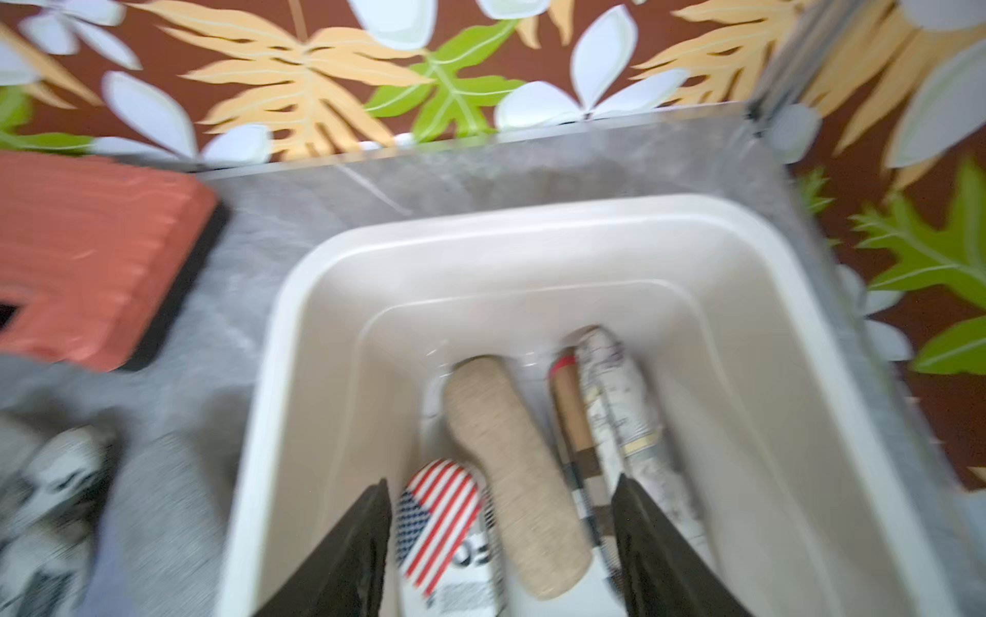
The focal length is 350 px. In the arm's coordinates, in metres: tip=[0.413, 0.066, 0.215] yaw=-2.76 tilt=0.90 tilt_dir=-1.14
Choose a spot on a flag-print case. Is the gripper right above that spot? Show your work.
Flag-print case: pixel (443, 512)
Going straight down, the gripper lands at: (505, 491)
Offset right in the image ≈ -0.039 m
Offset up in the image ≈ -0.012 m
Image right, in the arm's axes = (cos(yaw), sin(yaw)) = (cos(-2.76), sin(-2.76)) = (-0.928, -0.372)
Image up, in the arm's axes = (-sin(yaw), cos(yaw)) = (0.372, -0.928)
Move = offset right · image right + offset up · image up = -0.039 · (-0.928, -0.372) + (-0.012) · (0.372, -0.928) = (0.032, 0.026) m
New position = tip + move = (0.413, 0.066) + (0.032, 0.026) = (0.445, 0.092) m
Distance to move = √(0.032² + 0.026²) = 0.041 m
Lined up (within 0.02 m)? 0.041 ≥ 0.02, so no
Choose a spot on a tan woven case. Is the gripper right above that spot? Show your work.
Tan woven case: pixel (513, 470)
Going straight down, the gripper lands at: (505, 491)
Offset right in the image ≈ 0.006 m
Offset up in the image ≈ 0.013 m
Image right, in the arm's axes = (cos(yaw), sin(yaw)) = (cos(-2.76), sin(-2.76)) = (-0.928, -0.372)
Image up, in the arm's axes = (-sin(yaw), cos(yaw)) = (0.372, -0.928)
Move = offset right · image right + offset up · image up = 0.006 · (-0.928, -0.372) + 0.013 · (0.372, -0.928) = (-0.001, -0.014) m
New position = tip + move = (0.413, 0.066) + (-0.001, -0.014) = (0.412, 0.052) m
Distance to move = √((-0.001)² + (-0.014)²) = 0.014 m
Lined up (within 0.02 m)? 0.014 < 0.02, so yes
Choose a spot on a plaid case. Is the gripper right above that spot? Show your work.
Plaid case: pixel (573, 428)
Going straight down, the gripper lands at: (505, 491)
Offset right in the image ≈ 0.049 m
Offset up in the image ≈ 0.039 m
Image right, in the arm's axes = (cos(yaw), sin(yaw)) = (cos(-2.76), sin(-2.76)) = (-0.928, -0.372)
Image up, in the arm's axes = (-sin(yaw), cos(yaw)) = (0.372, -0.928)
Move = offset right · image right + offset up · image up = 0.049 · (-0.928, -0.372) + 0.039 · (0.372, -0.928) = (-0.031, -0.054) m
New position = tip + move = (0.413, 0.066) + (-0.031, -0.054) = (0.382, 0.012) m
Distance to move = √((-0.031)² + (-0.054)²) = 0.062 m
Lined up (within 0.02 m)? 0.062 ≥ 0.02, so no
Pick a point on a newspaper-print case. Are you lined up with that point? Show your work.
Newspaper-print case: pixel (618, 394)
Going straight down, the gripper lands at: (505, 491)
Offset right in the image ≈ 0.072 m
Offset up in the image ≈ 0.052 m
Image right, in the arm's axes = (cos(yaw), sin(yaw)) = (cos(-2.76), sin(-2.76)) = (-0.928, -0.372)
Image up, in the arm's axes = (-sin(yaw), cos(yaw)) = (0.372, -0.928)
Move = offset right · image right + offset up · image up = 0.072 · (-0.928, -0.372) + 0.052 · (0.372, -0.928) = (-0.047, -0.075) m
New position = tip + move = (0.413, 0.066) + (-0.047, -0.075) = (0.366, -0.009) m
Distance to move = √((-0.047)² + (-0.075)²) = 0.089 m
Lined up (within 0.02 m)? 0.089 ≥ 0.02, so no
